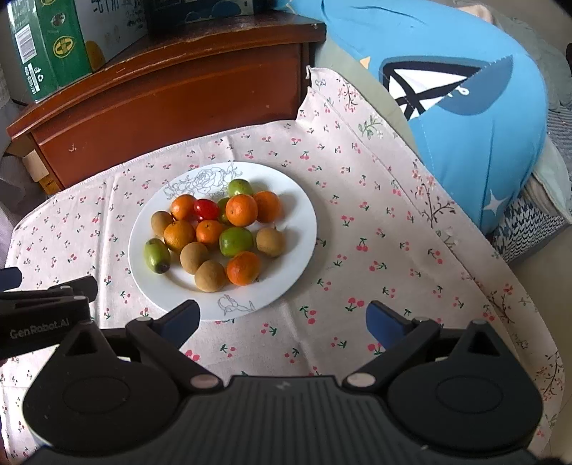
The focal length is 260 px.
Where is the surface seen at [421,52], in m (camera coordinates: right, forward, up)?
(0.115, 0.156, 0.155)

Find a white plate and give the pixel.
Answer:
(286, 286)

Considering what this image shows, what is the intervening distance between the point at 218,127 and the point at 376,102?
24.5cm

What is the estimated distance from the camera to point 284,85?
13.95 inches

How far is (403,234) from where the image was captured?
10.43 inches

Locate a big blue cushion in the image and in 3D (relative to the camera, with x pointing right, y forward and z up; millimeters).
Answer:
(465, 118), at (134, 146, 89)

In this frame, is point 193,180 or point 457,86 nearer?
point 457,86

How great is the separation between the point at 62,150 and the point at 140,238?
9.18 inches

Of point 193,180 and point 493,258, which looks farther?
point 193,180

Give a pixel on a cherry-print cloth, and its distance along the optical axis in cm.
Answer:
(358, 233), 27.9 cm

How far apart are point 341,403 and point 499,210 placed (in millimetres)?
219

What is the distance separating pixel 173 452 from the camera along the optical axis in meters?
0.033

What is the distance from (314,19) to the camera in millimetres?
285

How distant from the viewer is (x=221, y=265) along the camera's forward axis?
0.771 feet

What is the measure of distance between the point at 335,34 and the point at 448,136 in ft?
0.692

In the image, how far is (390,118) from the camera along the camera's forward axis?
232mm

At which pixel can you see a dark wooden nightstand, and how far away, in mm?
(172, 97), 311 mm

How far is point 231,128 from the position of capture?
0.390 m

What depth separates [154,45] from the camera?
10.29 inches

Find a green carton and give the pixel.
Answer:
(47, 47)

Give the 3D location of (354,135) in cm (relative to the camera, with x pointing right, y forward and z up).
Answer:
(8.6, 29.2, 12.5)
